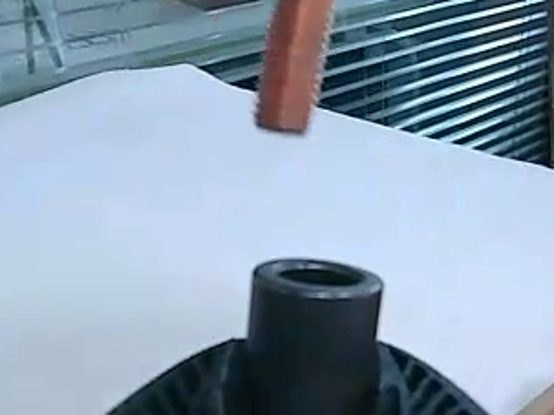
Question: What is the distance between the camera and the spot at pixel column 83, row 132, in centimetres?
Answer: 56.1 centimetres

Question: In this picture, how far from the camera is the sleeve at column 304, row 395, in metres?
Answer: 0.118 metres

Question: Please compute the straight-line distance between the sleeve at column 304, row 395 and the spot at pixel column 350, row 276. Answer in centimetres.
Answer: 2.0 centimetres

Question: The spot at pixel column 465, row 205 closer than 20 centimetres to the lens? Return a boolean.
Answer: false

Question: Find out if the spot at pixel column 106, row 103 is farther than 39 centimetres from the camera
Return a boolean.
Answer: true

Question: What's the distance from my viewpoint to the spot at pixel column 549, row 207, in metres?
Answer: 0.439 metres

